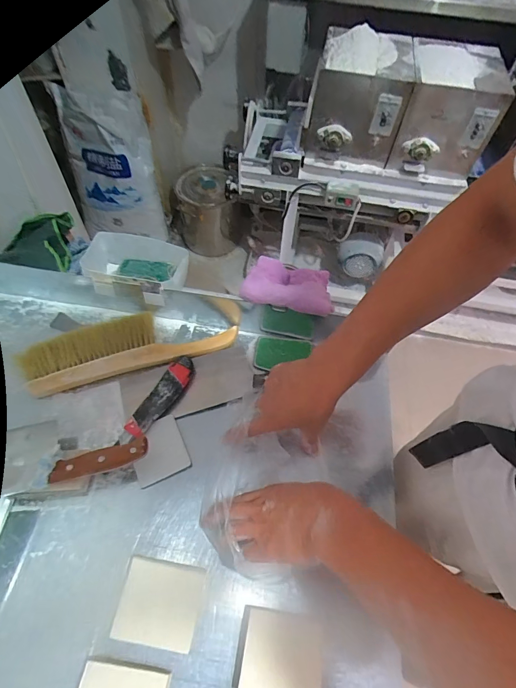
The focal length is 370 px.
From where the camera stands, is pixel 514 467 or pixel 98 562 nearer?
pixel 514 467

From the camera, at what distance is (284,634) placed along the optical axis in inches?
16.39

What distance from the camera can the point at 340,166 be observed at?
1188 millimetres

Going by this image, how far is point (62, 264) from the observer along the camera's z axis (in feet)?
2.41

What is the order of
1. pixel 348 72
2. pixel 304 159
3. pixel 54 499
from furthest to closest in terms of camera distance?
1. pixel 304 159
2. pixel 348 72
3. pixel 54 499

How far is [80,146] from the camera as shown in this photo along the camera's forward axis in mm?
1456

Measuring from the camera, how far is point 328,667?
417mm

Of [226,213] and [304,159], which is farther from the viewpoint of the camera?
[226,213]

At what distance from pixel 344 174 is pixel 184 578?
119.6cm

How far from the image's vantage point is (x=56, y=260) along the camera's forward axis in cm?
73.6

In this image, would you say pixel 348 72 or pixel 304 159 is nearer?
pixel 348 72

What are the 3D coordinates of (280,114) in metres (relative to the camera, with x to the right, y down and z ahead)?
(0.084, -0.863, 1.374)

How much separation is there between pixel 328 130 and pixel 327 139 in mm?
26

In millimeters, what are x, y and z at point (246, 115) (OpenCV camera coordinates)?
(-43, -863, 1376)

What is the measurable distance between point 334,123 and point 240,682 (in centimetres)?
125.8

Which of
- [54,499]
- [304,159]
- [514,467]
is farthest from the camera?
[304,159]

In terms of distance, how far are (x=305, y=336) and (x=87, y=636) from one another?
0.51 m

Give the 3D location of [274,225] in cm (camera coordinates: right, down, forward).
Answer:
(9.0, -65.1, 201.4)

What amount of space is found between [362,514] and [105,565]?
33.2cm

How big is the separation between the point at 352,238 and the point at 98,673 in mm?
1568

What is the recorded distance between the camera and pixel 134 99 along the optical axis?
127.6 centimetres

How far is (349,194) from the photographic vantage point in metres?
1.23

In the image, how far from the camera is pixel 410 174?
46.99 inches
